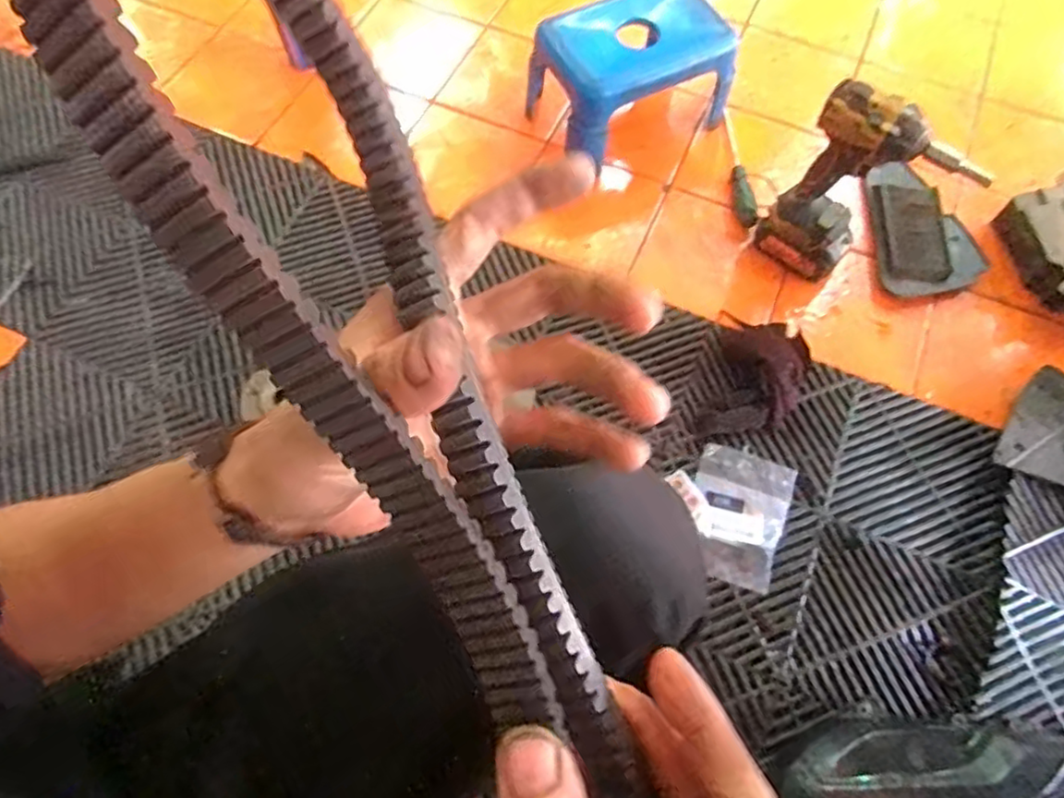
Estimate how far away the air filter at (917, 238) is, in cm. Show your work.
Opposite edges: (904, 162), (904, 298)
Actual size parallel to the image plane ≈ 19.3 cm
Size in pixels = 298 - 162 = 136 px
Focal length ≈ 650 px
Depth = focal length × actual size / size in pixels = 650 × 19.3 / 136 = 92.2 cm
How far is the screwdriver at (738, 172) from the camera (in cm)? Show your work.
Opposite edges: (723, 115), (757, 223)
Actual size parallel to the image plane ≈ 16.8 cm
Size in pixels = √((757 - 723)² + (223 - 115)²) = 113 px
Depth = focal length × actual size / size in pixels = 650 × 16.8 / 113 = 96.6 cm
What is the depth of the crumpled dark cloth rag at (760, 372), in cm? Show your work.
Opposite edges: (799, 333), (700, 437)
Actual size parallel to the image plane ≈ 18.1 cm
Size in pixels = √((799 - 700)² + (437 - 333)²) = 144 px
Depth = focal length × actual size / size in pixels = 650 × 18.1 / 144 = 81.7 cm
